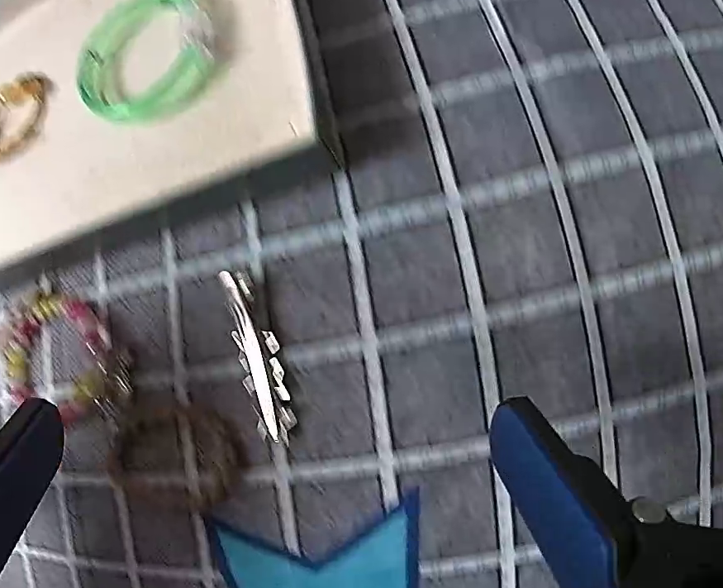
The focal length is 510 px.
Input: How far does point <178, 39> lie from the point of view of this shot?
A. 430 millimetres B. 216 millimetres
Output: B.
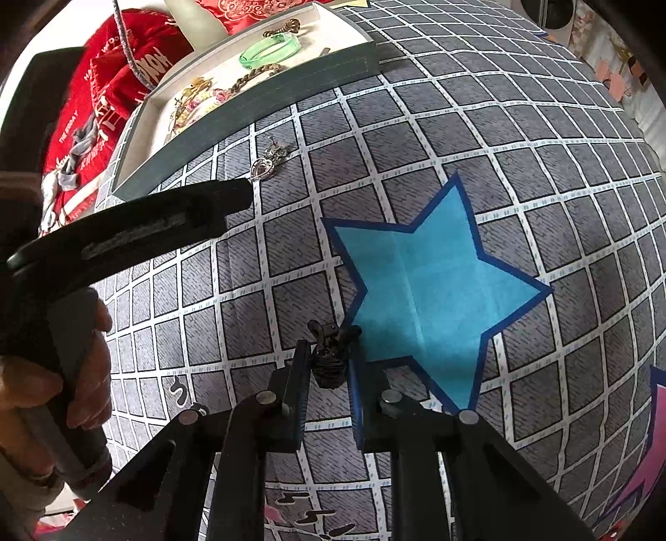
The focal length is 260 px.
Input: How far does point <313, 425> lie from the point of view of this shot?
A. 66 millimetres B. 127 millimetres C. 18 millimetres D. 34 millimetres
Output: B.
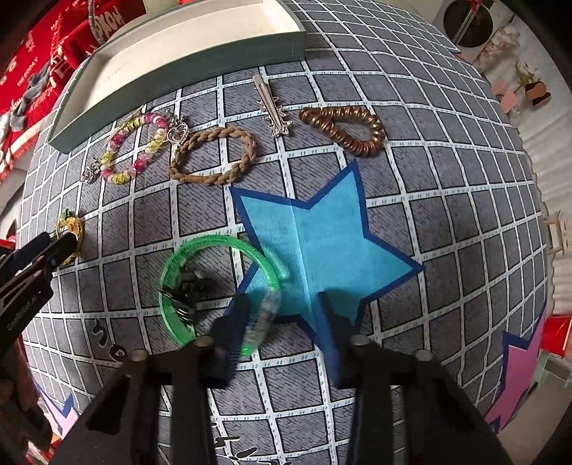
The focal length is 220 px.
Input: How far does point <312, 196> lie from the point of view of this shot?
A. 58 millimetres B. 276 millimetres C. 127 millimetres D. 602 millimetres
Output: C.
